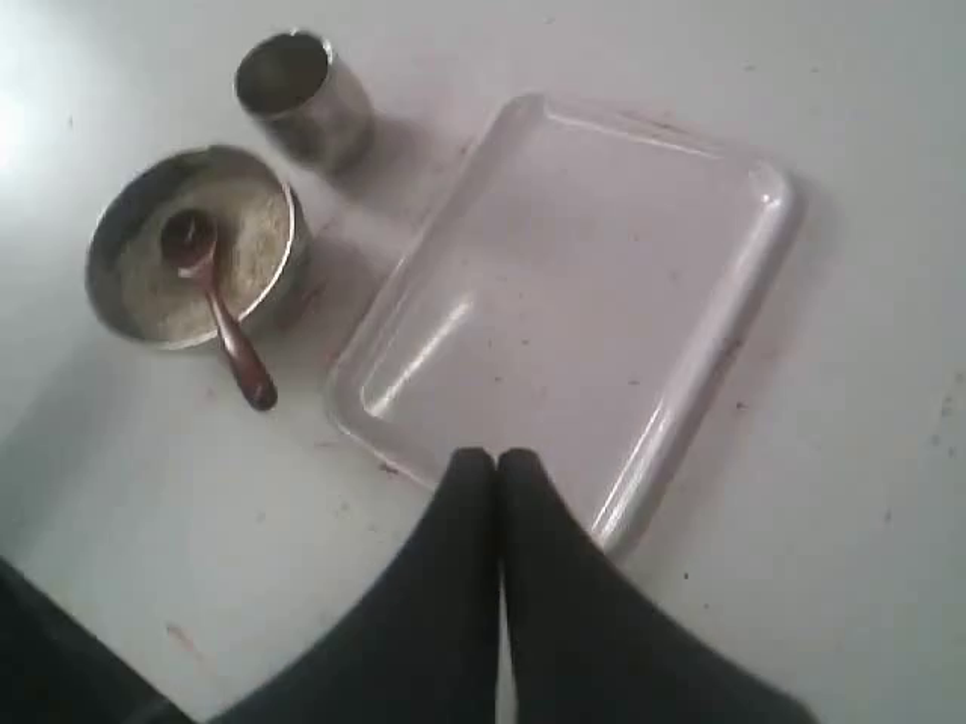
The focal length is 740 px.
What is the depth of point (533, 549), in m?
0.086
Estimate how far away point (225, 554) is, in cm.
42.7
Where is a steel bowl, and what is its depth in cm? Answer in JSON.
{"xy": [159, 181], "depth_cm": 48.7}
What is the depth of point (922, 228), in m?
0.429
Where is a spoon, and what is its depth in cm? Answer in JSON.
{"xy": [189, 234], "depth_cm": 47.7}
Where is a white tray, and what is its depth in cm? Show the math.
Pixel: (559, 320)
Edge pixels: (423, 237), (708, 379)
Size in pixels = √((708 − 423)² + (379 − 237)²) = 318 px
Actual size ≈ 20.1 cm
Depth = focal length × actual size ÷ size in pixels = 740 × 20.1 ÷ 318 = 46.8 cm
